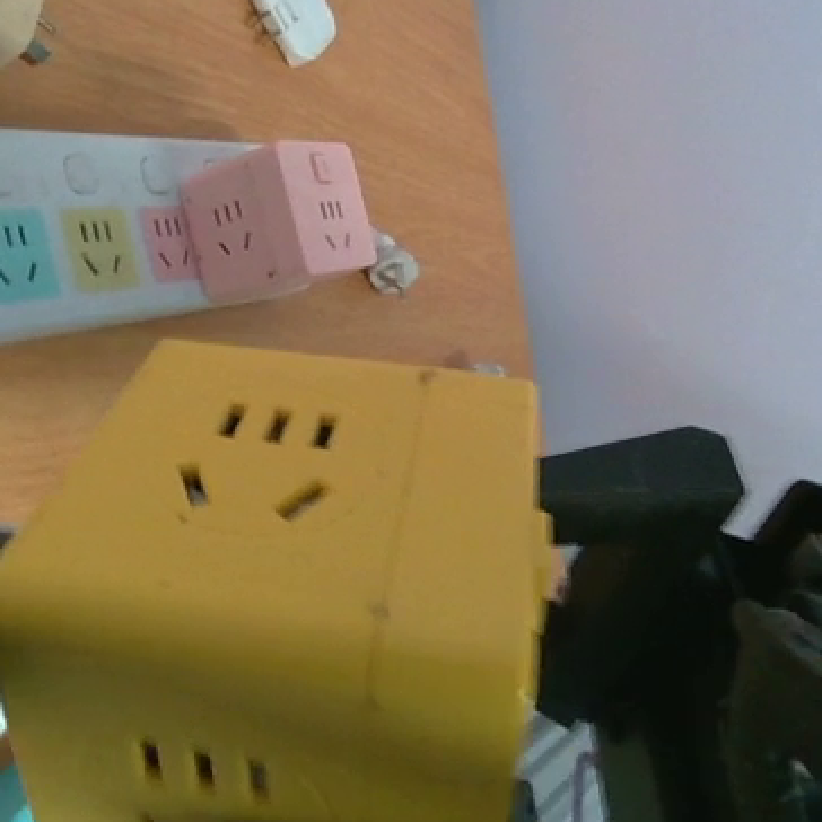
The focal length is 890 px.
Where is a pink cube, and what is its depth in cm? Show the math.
Location: (274, 213)
Edge pixels: (193, 241), (359, 196)
Span in pixels = √((359 - 193)² + (241 - 196)²) = 172 px
Real span ≈ 7.8 cm
Depth = focal length · real span / span in pixels = 890 · 7.8 / 172 = 40.4 cm
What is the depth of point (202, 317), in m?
0.441
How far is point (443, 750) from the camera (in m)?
0.087
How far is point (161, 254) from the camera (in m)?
0.386
